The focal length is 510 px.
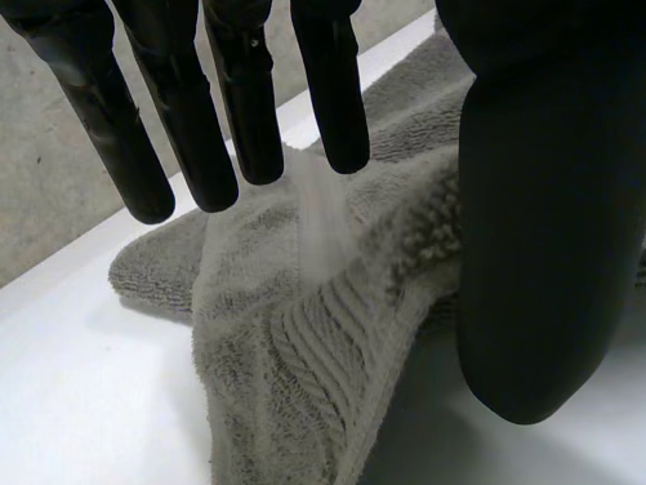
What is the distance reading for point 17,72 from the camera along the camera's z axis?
578mm

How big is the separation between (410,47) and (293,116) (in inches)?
8.11

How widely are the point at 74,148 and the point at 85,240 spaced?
11.4 cm

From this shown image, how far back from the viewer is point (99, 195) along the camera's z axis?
64.3 centimetres

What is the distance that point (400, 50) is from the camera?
2.390 feet

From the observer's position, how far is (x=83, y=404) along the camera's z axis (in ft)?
1.069

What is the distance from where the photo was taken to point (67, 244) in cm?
63.1

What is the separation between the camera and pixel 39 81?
59.0cm

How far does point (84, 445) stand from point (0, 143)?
43.5cm

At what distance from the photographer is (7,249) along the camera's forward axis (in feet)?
1.980

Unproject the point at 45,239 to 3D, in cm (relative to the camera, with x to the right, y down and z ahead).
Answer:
(-34.0, -0.4, 62.1)

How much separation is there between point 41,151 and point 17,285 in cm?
16.0

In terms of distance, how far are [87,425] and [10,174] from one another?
40.6 centimetres

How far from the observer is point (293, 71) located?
73.8 centimetres

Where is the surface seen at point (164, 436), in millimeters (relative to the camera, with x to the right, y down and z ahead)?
(-89, 109, 278)

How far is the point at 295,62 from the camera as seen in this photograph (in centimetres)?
73.6

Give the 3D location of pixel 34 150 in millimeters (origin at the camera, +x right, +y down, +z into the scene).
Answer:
(-339, -108, 600)
